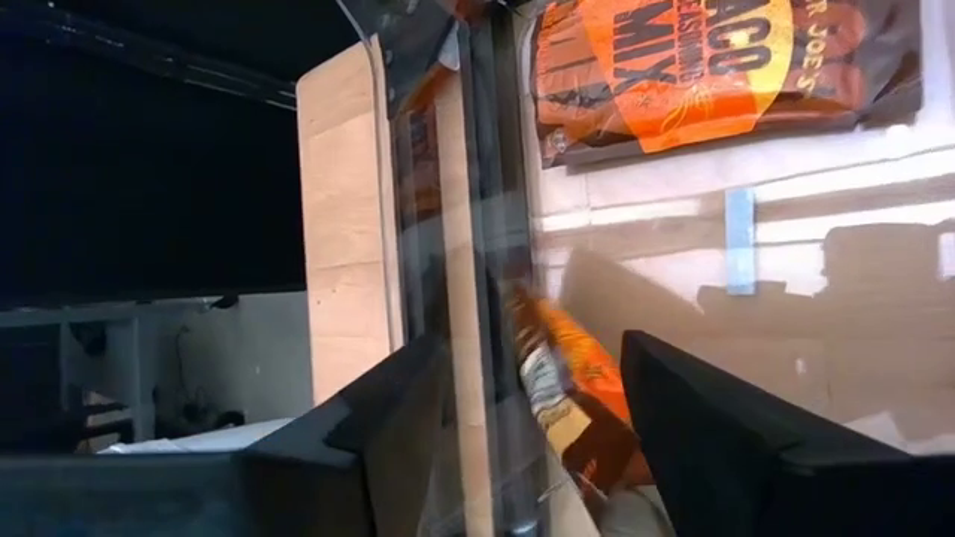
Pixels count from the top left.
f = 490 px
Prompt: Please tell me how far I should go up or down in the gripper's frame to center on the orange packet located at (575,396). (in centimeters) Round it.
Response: down 4 cm

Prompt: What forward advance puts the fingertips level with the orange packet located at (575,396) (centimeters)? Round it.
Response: about 5 cm

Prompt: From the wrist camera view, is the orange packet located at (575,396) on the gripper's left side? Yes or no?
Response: no

